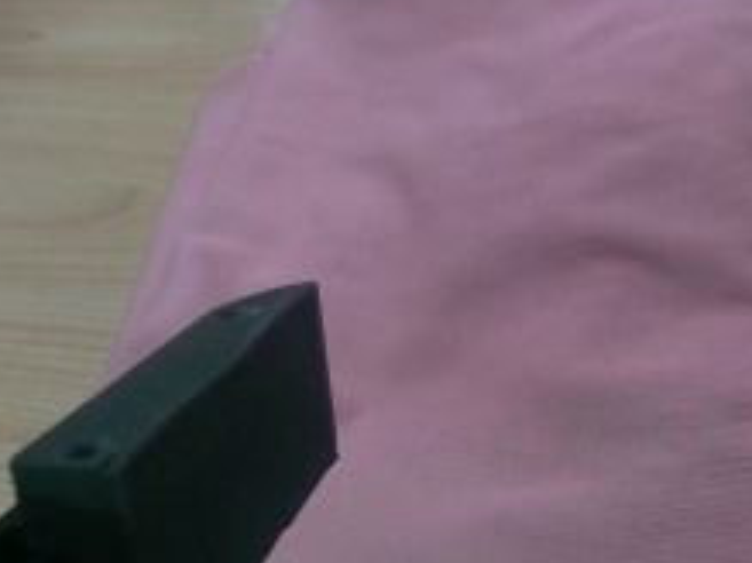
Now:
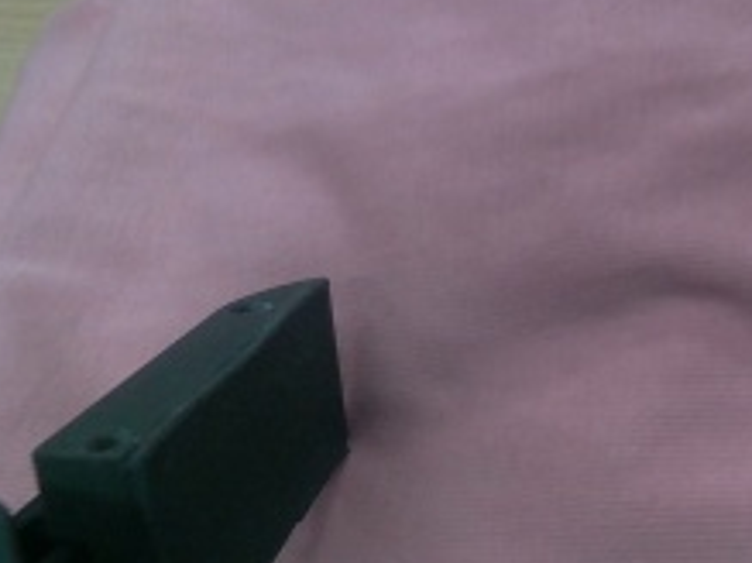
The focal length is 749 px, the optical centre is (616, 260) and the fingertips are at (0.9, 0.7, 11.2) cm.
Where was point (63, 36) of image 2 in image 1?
[225, 90]
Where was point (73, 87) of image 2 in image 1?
[234, 124]
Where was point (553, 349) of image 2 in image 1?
[532, 289]
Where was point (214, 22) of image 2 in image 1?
[326, 82]
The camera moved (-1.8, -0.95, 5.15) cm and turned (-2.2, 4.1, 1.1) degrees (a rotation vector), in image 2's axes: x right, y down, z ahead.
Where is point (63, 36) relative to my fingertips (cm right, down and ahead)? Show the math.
Same point in image 1: (225, 90)
Lens distortion: small
Corrected for the turn = (225, 90) rotated by (2.2, -4.1, -1.1) degrees = (146, 60)
Parallax in x = 146 − 63 = 83 px
Pixels from centre = 146 − 616 = -470 px
Depth = (focal length × move right − pixels from centre × move ahead) ÷ parallax = (749 × (-1.8) − (-470) × 5.15) ÷ 83 = (-1348.2 − (-2420.5)) ÷ 83 = 1072.3 ÷ 83 = 12.9 cm
Right of the camera = (x − centre x) × depth ÷ focal length = (63 − 616) × 12.9 ÷ 749 = -9.5 cm
Down from the camera = (y − centre y) × depth ÷ focal length = (36 − 260) × 12.9 ÷ 749 = -3.9 cm
Offset = (right, down, depth) − fingertips = (-9.5, -3.9, 12.9) − (0.9, 0.7, 11.2) = (-10.4, -4.6, 1.7) cm
Between the fingers? no
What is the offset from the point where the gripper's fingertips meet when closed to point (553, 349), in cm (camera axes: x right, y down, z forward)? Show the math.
Same point in image 1: (532, 289)
Lens distortion: small
Corrected for the turn = (532, 289) rotated by (2.2, -4.1, -1.1) degrees = (478, 263)
Parallax in y = 263 − 349 = -86 px
Pixels from centre = 263 − 260 = 3 px
Depth = (focal length × move down − pixels from centre × move ahead) ÷ parallax = (749 × (-0.95) − 3 × 5.15) ÷ (-86) = (-711.55 − 15.45) ÷ (-86) = -727 ÷ (-86) = 8.5 cm
Right of the camera = (x − centre x) × depth ÷ focal length = (553 − 616) × 8.5 ÷ 749 = -0.7 cm
Down from the camera = (y − centre y) × depth ÷ focal length = (349 − 260) × 8.5 ÷ 749 = 1.0 cm
Offset = (right, down, depth) − fingertips = (-0.7, 1.0, 8.5) − (0.9, 0.7, 11.2) = (-1.6, 0.3, -2.7) cm
Between the fingers? maybe
